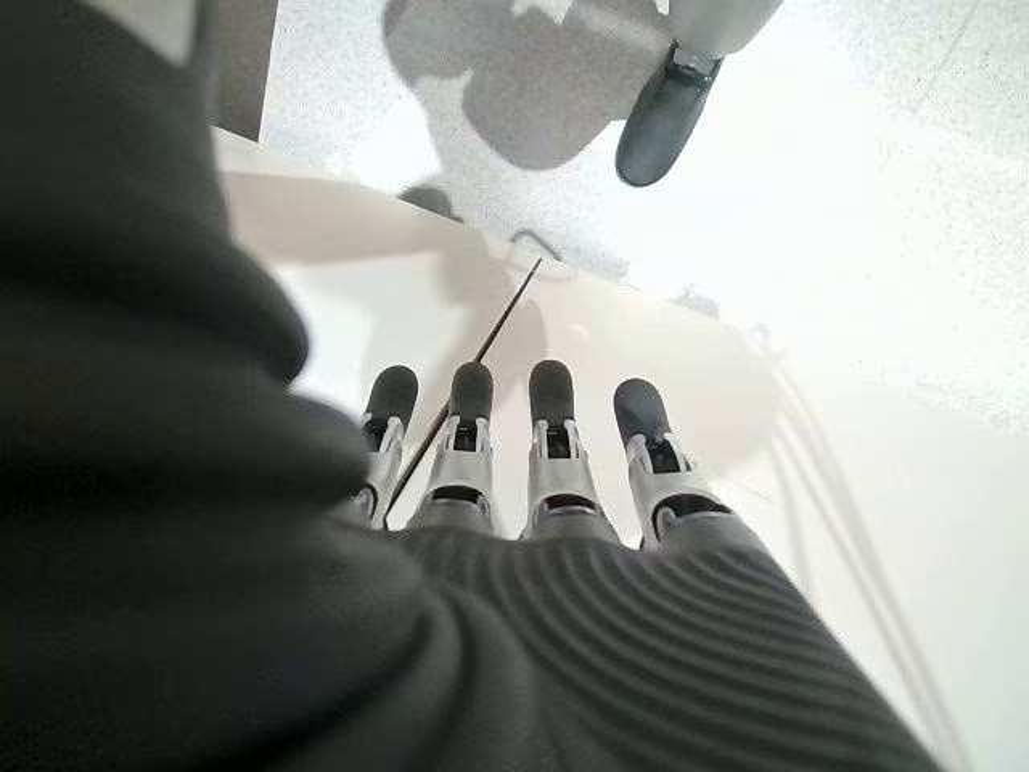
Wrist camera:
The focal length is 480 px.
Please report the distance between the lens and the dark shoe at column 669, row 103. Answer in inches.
Somewhere near 18.9 inches.
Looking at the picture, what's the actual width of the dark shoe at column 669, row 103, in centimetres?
It measures about 6.3 centimetres.
